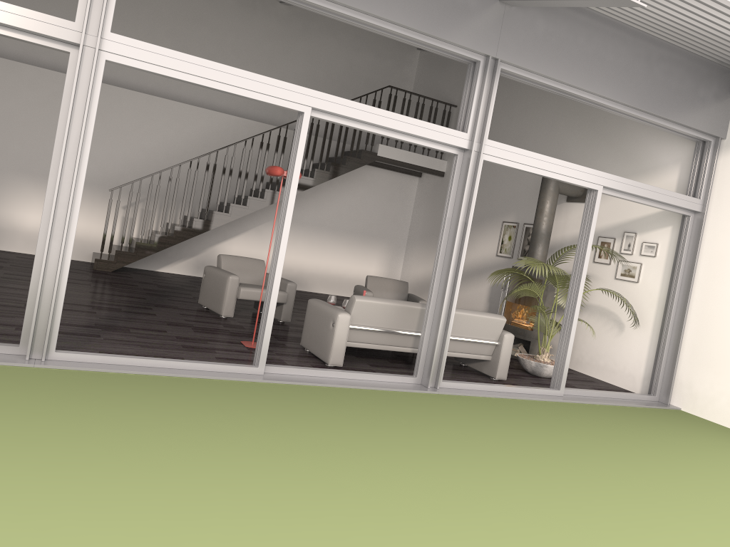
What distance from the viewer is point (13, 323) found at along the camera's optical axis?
5.39 m

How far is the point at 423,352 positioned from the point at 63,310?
3.62 metres

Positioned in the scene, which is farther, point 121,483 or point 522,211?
point 522,211

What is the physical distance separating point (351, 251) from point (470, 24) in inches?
298

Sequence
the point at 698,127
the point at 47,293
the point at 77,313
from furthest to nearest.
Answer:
the point at 698,127, the point at 77,313, the point at 47,293

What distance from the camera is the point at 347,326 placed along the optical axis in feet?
19.4

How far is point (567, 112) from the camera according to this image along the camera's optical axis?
947 centimetres

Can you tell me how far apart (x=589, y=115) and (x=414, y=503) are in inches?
288

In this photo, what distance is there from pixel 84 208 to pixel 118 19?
3591 millimetres

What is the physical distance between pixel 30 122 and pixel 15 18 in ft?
22.2

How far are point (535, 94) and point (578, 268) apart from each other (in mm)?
4603

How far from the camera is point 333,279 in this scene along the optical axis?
41.5 feet

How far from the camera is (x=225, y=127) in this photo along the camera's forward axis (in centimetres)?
1145

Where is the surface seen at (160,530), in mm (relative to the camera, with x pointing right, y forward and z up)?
(-802, 2473, -1102)

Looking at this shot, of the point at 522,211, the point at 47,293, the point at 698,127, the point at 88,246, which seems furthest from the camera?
the point at 88,246

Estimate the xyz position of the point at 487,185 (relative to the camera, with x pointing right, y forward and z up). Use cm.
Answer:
(213, 1100, 111)

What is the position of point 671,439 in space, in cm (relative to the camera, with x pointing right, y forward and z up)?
(270, 555, -168)

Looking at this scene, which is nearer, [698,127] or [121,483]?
[121,483]

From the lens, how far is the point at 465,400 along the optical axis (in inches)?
221

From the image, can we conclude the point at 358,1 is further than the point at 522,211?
No

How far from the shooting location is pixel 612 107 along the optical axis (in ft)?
21.1

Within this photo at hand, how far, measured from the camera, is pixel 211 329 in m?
6.75

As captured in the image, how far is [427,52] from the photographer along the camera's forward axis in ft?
45.1
